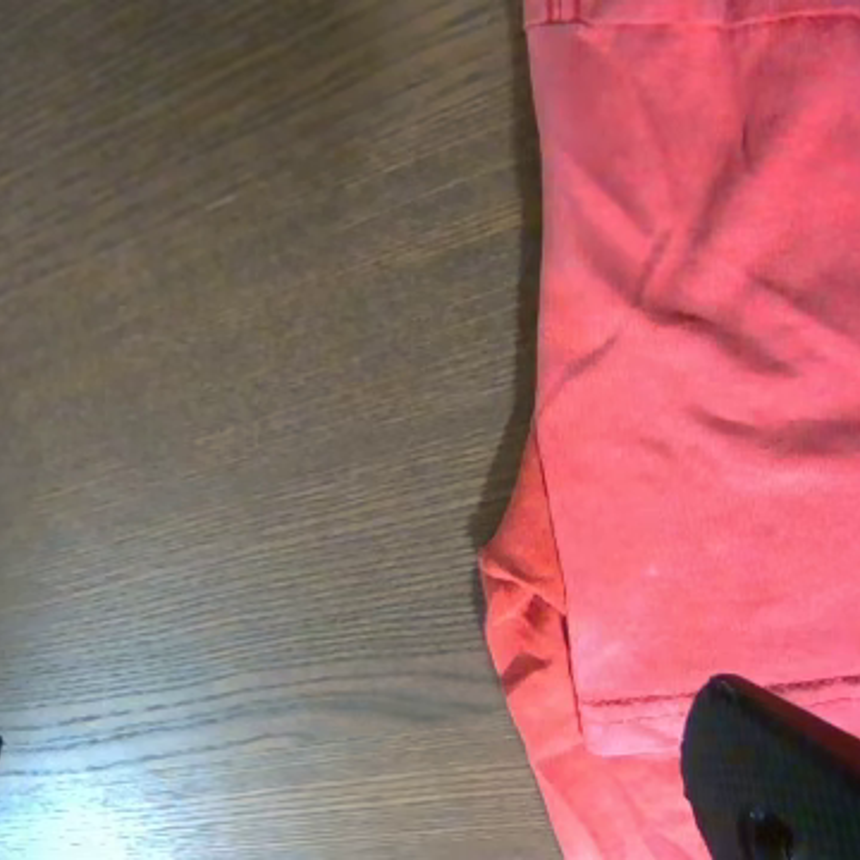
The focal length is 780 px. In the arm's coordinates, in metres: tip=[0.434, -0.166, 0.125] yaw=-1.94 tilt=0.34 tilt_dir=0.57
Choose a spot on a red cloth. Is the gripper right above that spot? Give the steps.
Red cloth: pixel (803, 517)
Going straight down, the gripper lands at: (457, 448)
Gap right in the picture ~ 0.087 m
Gap up in the picture ~ -0.008 m
Picture right, in the arm's axes = (cos(yaw), sin(yaw)) = (cos(-1.94), sin(-1.94)) = (-0.361, -0.933)
Picture up, in the arm's axes = (-sin(yaw), cos(yaw)) = (0.933, -0.361)
Move = gap right * picture right + gap up * picture up = 0.087 * (-0.361, -0.933) + (-0.008) * (0.933, -0.361) = (-0.039, -0.078) m
Target = tip + move = (0.434, -0.166) + (-0.039, -0.078) = (0.395, -0.244) m
Length of the move = sqrt((-0.039)**2 + (-0.078)**2) = 0.087 m
Lined up (within 0.02 m)? 0.087 >= 0.02, so no
